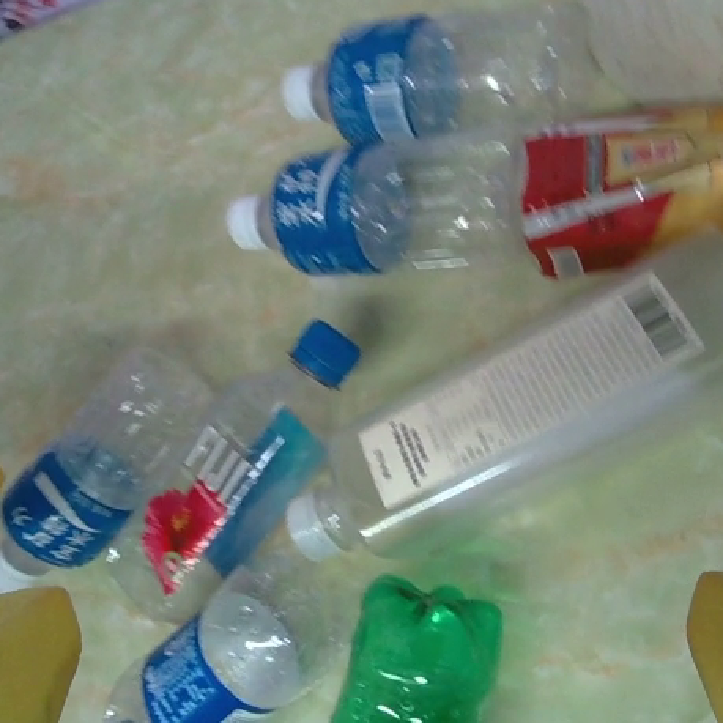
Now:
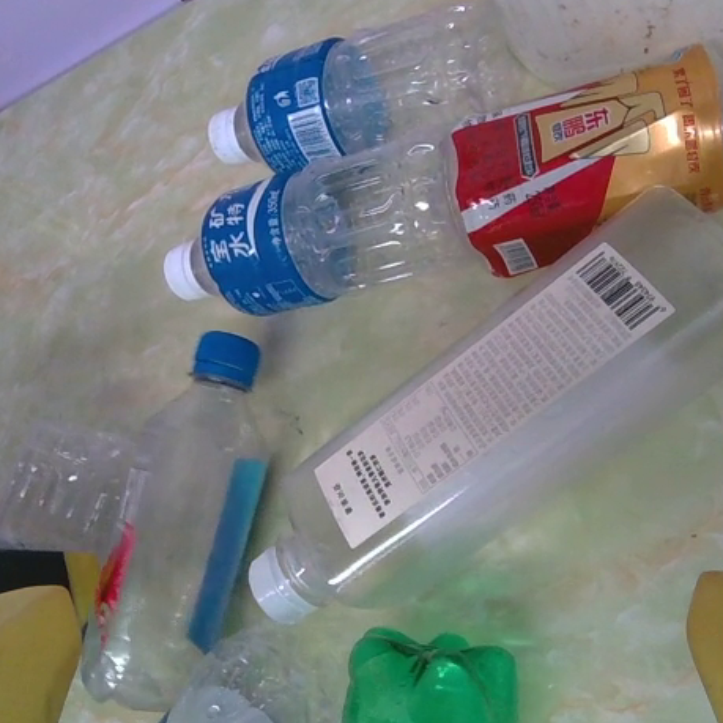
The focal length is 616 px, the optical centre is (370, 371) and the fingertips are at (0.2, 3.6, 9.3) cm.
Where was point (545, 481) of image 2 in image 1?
[563, 473]
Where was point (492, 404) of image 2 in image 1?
[527, 402]
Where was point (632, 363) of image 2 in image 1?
[659, 386]
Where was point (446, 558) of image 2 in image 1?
[463, 525]
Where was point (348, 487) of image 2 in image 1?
[389, 454]
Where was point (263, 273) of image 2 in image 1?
[327, 241]
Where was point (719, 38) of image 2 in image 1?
out of view
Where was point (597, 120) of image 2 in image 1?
[665, 153]
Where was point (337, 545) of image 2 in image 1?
[373, 503]
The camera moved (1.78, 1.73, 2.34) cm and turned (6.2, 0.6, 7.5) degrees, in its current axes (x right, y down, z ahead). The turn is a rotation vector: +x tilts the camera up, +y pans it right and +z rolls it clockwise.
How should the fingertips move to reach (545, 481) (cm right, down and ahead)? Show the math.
In image 1: (563, 473)
Lens distortion: small
With the camera's turn undone = (563, 473) rotated by (-6.2, -0.6, -7.5) degrees = (576, 516)
Shift in y = 516 − 481 = 35 px
Pixels from centre = 516 − 371 = 145 px
Depth = (focal length × move down − pixels from centre × move ahead) / shift = (616 × 1.73 − 145 × 2.34) / 35 = (1065.68 − 339.3) / 35 = 726.38 / 35 = 20.8 cm
Right of the camera = (x − centre x) × depth / focal length = (545 − 370) × 20.8 / 616 = 5.9 cm
Down from the camera = (y − centre y) × depth / focal length = (481 − 371) × 20.8 / 616 = 3.7 cm
From the fingertips = (right, down, depth) − fingertips = (5.9, 3.7, 20.8) − (0.2, 3.6, 9.3) = (5.7, 0.1, 11.5) cm
Would the fingertips close on that exact spot? no
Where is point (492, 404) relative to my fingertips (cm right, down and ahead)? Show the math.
In image 1: (527, 402)
Lens distortion: small
With the camera's turn undone = (527, 402) rotated by (-6.2, -0.6, -7.5) degrees = (529, 448)
Shift in y = 448 − 404 = 44 px
Pixels from centre = 448 − 371 = 77 px
Depth = (focal length × move down − pixels from centre × move ahead) / shift = (616 × 1.73 − 77 × 2.34) / 44 = (1065.68 − 180.18) / 44 = 885.5 / 44 = 20.1 cm
Right of the camera = (x − centre x) × depth / focal length = (492 − 370) × 20.1 / 616 = 4.0 cm
Down from the camera = (y − centre y) × depth / focal length = (404 − 371) × 20.1 / 616 = 1.1 cm
From the fingertips = (right, down, depth) − fingertips = (4.0, 1.1, 20.1) − (0.2, 3.6, 9.3) = (3.8, -2.5, 10.8) cm
Would the fingertips close on that exact spot? no
